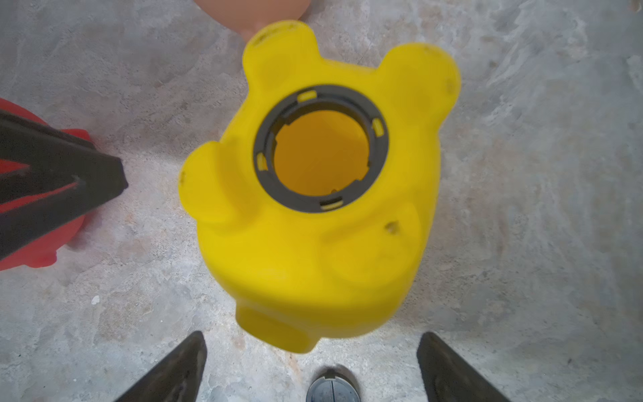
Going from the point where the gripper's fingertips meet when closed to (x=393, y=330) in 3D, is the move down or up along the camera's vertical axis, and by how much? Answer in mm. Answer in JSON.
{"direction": "down", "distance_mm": 25}

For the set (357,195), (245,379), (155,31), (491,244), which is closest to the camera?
(357,195)

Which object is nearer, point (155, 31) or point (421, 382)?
point (421, 382)

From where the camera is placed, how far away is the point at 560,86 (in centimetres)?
15.0

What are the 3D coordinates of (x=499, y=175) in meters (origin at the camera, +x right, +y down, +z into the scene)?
(0.127, -0.024, 0.152)

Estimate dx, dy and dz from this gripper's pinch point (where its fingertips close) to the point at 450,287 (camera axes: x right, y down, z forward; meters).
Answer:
(0.093, -0.004, 0.056)

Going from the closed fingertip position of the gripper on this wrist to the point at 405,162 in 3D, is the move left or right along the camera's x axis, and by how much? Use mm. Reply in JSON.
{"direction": "right", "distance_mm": 29}

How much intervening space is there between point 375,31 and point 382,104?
0.139 m

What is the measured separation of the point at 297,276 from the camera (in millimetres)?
68

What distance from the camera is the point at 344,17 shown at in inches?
7.09

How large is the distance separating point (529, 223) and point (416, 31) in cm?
14.9

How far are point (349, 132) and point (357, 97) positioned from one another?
0.040 feet

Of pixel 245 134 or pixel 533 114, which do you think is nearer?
pixel 245 134

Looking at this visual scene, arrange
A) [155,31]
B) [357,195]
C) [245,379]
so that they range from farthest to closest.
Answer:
[155,31]
[245,379]
[357,195]

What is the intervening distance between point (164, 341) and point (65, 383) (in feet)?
0.361

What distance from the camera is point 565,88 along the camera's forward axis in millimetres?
149

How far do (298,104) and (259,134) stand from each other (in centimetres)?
1.8

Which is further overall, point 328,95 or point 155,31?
point 155,31

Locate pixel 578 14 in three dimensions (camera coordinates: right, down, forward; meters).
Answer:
(0.178, -0.124, 0.151)

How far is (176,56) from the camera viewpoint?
0.206 m

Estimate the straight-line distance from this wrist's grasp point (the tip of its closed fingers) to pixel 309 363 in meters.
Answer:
0.086

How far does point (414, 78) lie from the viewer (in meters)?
0.074

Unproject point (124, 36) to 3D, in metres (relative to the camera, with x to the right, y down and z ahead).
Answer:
(-0.181, -0.161, 0.219)

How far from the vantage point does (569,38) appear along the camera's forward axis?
0.151 m

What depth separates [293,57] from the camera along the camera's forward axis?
82 mm

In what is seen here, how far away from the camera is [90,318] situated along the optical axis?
0.662 ft

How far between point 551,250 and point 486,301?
1.95 inches
